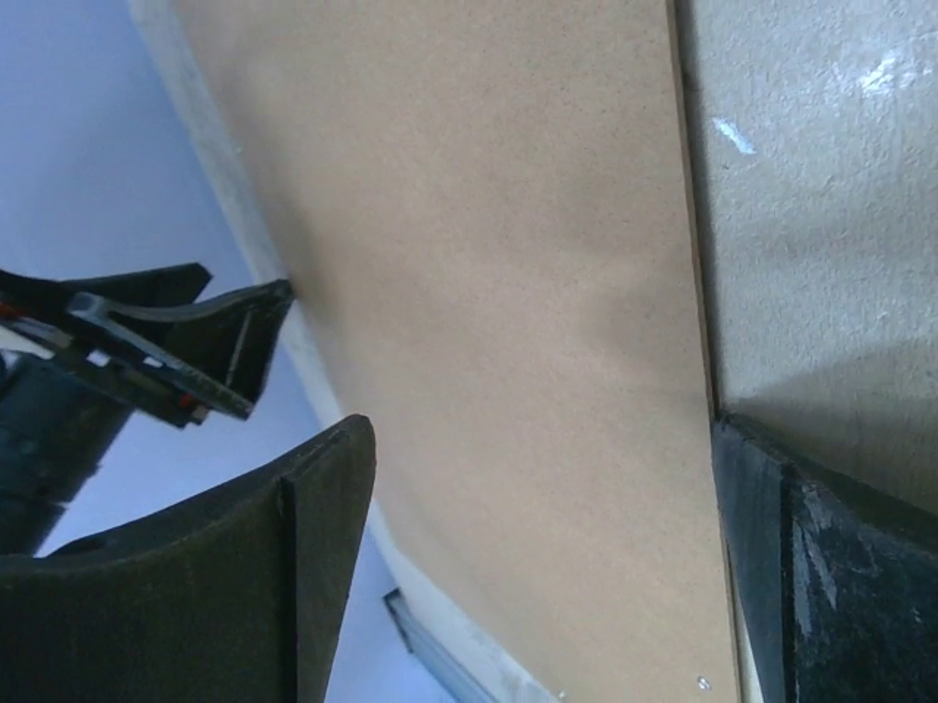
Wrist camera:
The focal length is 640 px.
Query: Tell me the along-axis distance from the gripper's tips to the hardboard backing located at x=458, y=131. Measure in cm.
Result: The hardboard backing located at x=458, y=131 is 7.9 centimeters ahead.
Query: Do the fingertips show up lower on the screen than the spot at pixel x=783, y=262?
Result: Yes.
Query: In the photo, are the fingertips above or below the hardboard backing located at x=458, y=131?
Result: The fingertips appear below the hardboard backing located at x=458, y=131 in the photo.
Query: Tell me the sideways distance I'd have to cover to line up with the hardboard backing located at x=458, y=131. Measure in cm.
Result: 2.4 centimeters left, more or less.
